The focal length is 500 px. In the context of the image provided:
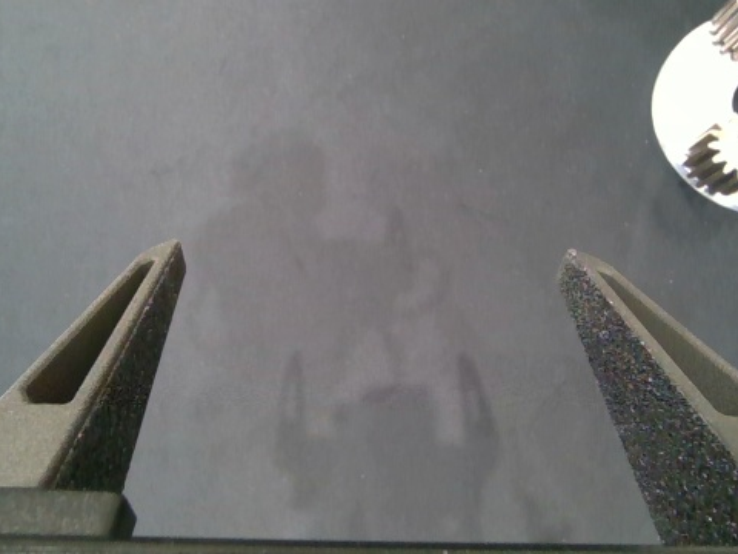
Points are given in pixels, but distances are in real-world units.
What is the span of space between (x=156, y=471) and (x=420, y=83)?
30.4 centimetres

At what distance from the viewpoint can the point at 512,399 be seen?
30.5cm

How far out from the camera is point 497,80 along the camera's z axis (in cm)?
34.0

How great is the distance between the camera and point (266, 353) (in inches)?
12.21

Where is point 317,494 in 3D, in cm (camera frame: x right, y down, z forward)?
(-3.1, 13.0, 29.6)

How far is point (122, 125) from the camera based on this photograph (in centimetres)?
33.6

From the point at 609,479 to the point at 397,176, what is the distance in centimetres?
22.1

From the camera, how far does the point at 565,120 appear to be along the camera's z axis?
335mm

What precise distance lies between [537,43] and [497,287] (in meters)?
0.17

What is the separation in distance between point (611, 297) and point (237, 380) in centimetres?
24.8

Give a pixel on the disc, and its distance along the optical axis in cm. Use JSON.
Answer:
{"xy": [677, 100], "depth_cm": 33.0}

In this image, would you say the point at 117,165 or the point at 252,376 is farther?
the point at 117,165

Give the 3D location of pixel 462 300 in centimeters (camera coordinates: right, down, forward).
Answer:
(5.7, 1.5, 31.5)

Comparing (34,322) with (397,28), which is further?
(397,28)

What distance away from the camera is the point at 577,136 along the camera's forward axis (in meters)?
0.33

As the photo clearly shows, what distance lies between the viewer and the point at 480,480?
0.30 m

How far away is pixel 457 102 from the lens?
1.108 feet

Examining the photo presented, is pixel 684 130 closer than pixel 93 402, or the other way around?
pixel 93 402
